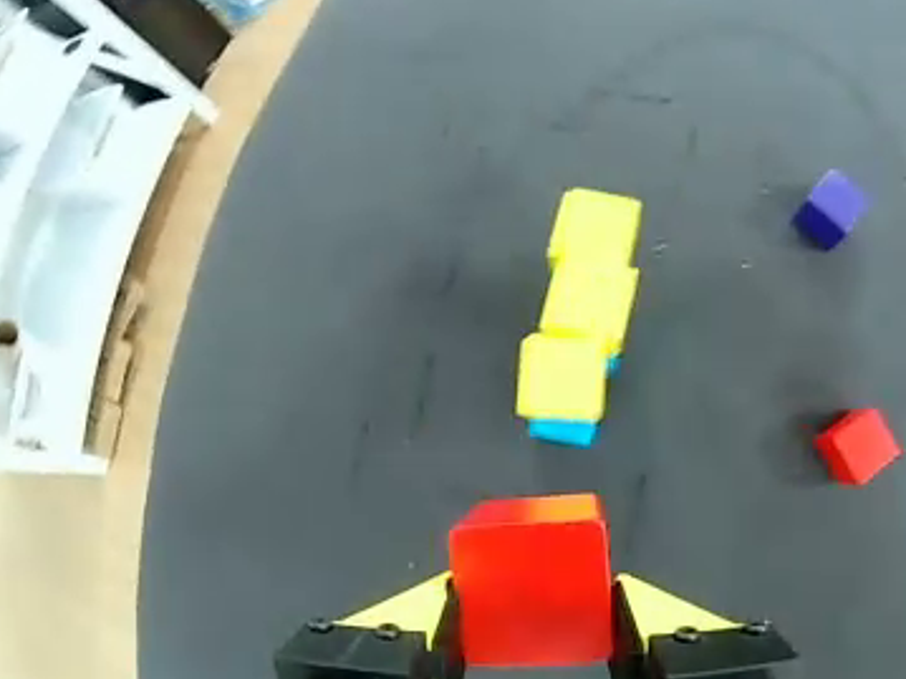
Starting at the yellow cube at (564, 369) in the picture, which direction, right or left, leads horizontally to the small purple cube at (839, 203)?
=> right
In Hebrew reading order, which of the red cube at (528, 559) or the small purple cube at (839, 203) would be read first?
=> the small purple cube
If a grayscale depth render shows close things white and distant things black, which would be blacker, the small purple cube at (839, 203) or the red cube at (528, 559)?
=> the small purple cube
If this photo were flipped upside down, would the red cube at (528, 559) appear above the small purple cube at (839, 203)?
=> yes
